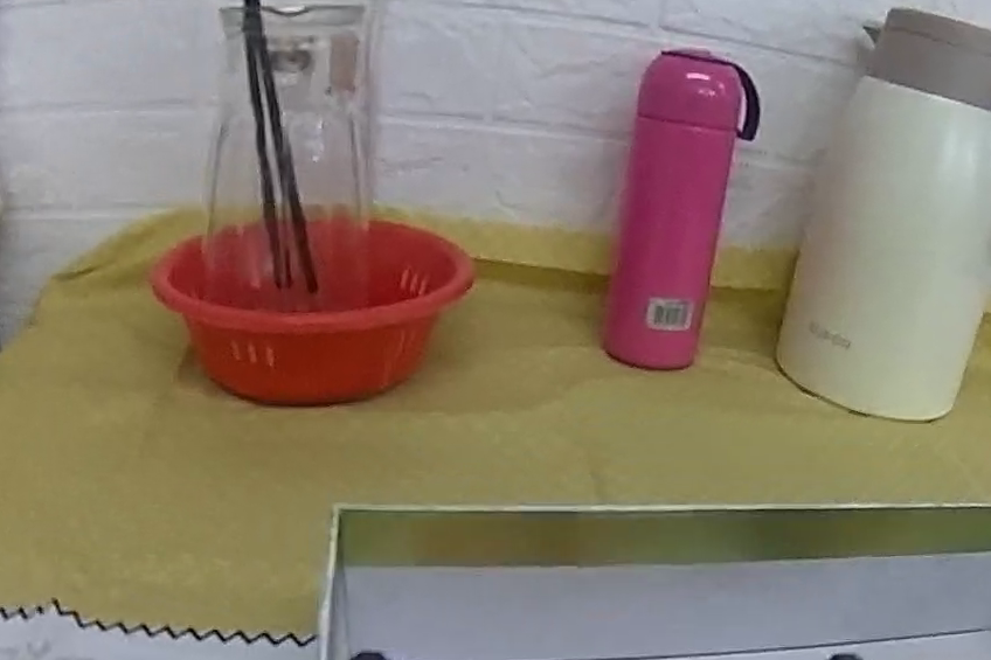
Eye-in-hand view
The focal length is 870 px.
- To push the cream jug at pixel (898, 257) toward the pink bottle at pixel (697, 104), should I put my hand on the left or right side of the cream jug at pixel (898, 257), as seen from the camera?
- right
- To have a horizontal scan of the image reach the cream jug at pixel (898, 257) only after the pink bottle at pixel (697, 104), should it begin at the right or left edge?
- left
